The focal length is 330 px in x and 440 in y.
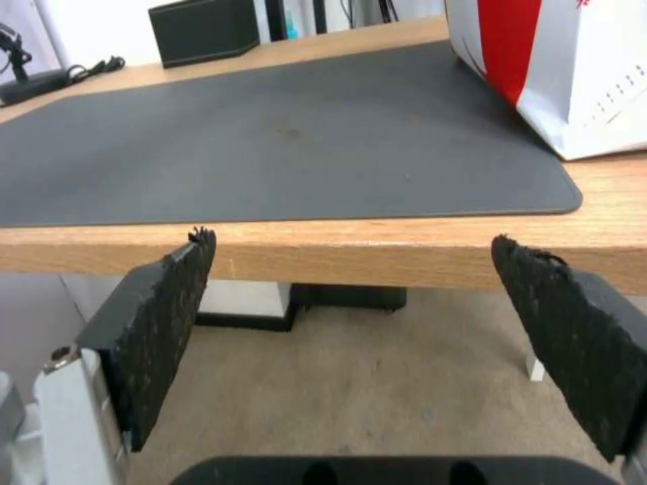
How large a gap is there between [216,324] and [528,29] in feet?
4.262

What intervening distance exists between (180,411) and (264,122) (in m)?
0.983

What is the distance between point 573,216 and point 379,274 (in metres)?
0.115

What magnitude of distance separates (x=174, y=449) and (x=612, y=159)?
3.785ft

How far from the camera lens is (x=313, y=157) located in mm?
295

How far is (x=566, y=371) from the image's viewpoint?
0.087m

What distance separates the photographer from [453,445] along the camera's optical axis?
2.922 feet

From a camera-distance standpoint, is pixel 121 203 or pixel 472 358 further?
pixel 472 358

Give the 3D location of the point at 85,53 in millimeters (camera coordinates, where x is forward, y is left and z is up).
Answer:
(944, 691, 410)

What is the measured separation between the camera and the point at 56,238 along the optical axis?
0.909 ft

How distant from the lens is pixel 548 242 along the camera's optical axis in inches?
7.02

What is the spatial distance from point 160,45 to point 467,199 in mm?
776

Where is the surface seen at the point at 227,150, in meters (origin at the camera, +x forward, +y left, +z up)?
(0.339, 0.100, 0.071)

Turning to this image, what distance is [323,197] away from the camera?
246mm

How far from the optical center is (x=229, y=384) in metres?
1.140

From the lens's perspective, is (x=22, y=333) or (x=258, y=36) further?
(x=22, y=333)

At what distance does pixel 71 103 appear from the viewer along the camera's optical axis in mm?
631

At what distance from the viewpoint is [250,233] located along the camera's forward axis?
232 millimetres

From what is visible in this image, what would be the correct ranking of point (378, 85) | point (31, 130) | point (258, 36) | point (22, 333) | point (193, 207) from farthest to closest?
point (22, 333), point (258, 36), point (31, 130), point (378, 85), point (193, 207)

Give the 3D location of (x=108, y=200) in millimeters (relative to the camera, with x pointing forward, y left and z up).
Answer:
(307, 202, 30)

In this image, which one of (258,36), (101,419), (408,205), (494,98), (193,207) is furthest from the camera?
(258,36)

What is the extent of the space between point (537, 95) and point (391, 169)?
10.5cm

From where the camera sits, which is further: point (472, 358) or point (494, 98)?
point (472, 358)
